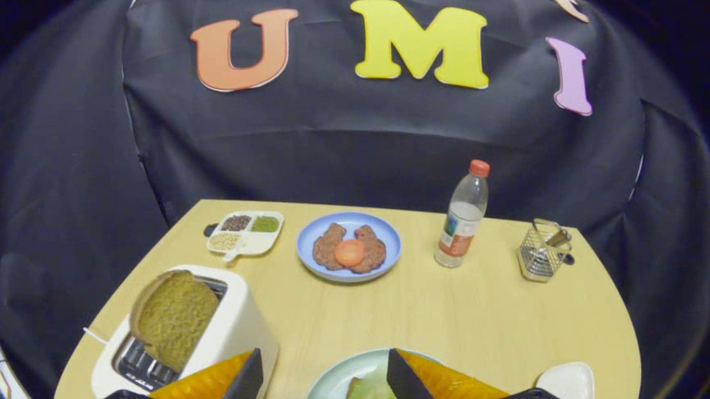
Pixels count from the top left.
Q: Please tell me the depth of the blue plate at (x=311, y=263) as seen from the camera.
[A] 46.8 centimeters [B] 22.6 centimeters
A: A
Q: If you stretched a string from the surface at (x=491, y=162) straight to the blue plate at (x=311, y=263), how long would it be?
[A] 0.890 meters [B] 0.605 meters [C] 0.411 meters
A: B
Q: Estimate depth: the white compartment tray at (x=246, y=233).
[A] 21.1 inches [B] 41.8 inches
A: A
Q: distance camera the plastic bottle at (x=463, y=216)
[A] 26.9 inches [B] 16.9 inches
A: B
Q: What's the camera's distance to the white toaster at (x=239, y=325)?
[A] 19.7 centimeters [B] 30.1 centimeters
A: A
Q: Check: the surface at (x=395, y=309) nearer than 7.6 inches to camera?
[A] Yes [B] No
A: B
